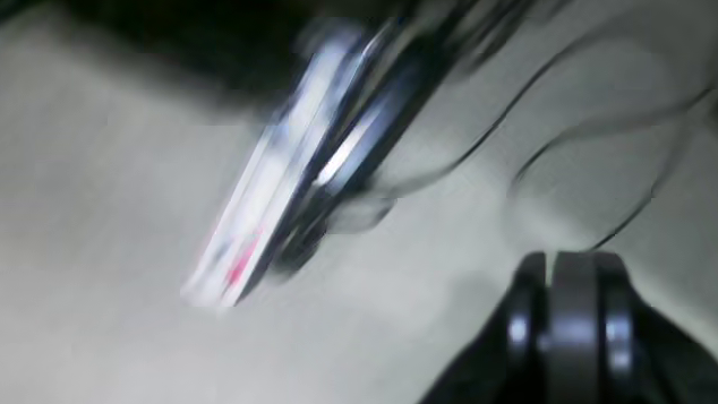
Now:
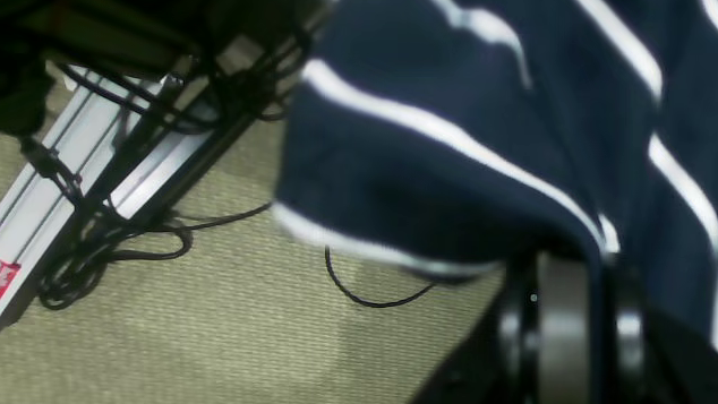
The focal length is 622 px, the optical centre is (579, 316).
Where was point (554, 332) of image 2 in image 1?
moved
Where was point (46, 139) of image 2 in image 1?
[264, 121]
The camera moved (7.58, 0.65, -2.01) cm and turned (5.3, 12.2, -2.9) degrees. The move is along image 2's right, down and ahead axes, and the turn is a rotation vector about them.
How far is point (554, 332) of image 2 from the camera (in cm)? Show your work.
Match in image 1: it moved, so can't triangulate
Estimated depth ~ 9.1 cm
